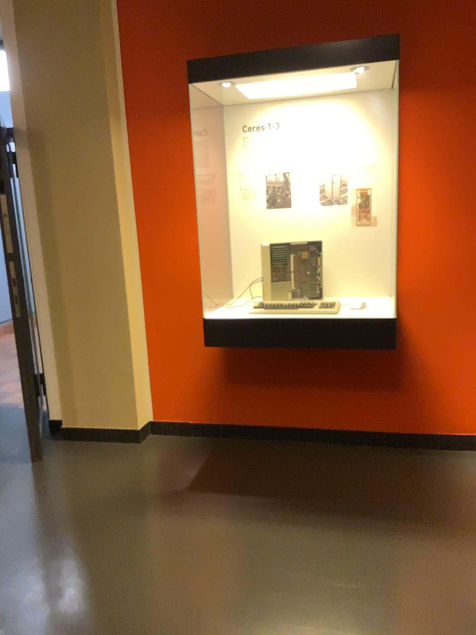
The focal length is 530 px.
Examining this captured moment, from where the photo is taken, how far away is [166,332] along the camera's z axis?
3.33 meters

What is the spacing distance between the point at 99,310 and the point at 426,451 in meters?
2.10

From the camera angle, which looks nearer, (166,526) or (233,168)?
(166,526)

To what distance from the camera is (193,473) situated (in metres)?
2.90

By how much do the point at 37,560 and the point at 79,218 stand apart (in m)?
1.88

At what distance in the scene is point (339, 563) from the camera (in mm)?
2092

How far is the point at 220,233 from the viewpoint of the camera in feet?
10.2

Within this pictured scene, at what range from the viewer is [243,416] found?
3.33 m

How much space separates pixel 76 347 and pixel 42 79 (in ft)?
5.28

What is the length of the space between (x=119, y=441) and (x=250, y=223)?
63.5 inches

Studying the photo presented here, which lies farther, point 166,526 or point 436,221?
point 436,221

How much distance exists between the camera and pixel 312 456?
302cm

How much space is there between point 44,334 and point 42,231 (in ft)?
2.26

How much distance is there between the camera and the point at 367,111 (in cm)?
269

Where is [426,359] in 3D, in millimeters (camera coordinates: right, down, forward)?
(1068, 277, 2980)

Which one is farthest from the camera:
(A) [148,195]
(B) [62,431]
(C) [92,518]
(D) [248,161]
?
(B) [62,431]

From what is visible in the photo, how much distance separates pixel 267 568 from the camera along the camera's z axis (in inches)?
82.3

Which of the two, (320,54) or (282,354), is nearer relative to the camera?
(320,54)

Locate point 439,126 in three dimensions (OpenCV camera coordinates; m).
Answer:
(1.05, -0.96, 2.75)

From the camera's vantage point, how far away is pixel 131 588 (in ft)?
6.64

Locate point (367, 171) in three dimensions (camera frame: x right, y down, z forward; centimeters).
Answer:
(57, -61, 231)

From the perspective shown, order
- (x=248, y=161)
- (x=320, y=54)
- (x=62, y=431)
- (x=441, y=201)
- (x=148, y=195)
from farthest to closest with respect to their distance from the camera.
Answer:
(x=62, y=431) → (x=148, y=195) → (x=248, y=161) → (x=441, y=201) → (x=320, y=54)

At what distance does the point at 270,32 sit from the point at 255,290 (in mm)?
1400
